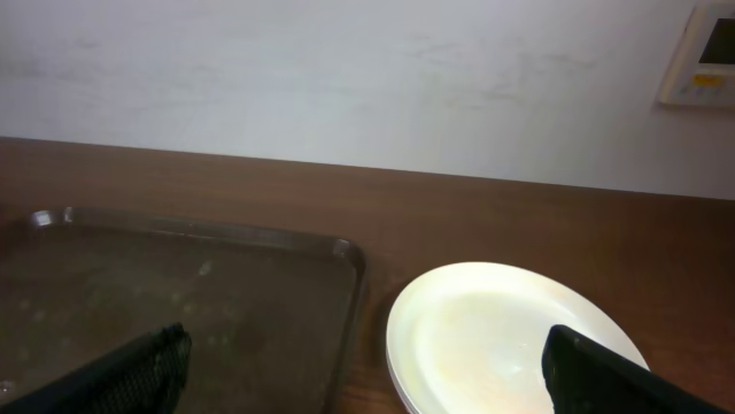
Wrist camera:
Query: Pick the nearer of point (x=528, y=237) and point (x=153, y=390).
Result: point (x=153, y=390)
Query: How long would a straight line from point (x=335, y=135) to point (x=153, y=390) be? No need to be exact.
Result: 0.55 meters
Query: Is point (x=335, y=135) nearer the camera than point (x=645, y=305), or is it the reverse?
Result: point (x=645, y=305)
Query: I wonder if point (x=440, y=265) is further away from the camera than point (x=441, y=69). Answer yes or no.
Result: no
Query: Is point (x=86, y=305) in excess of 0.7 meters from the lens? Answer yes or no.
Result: no
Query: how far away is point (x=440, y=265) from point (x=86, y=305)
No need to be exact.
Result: 0.34 meters
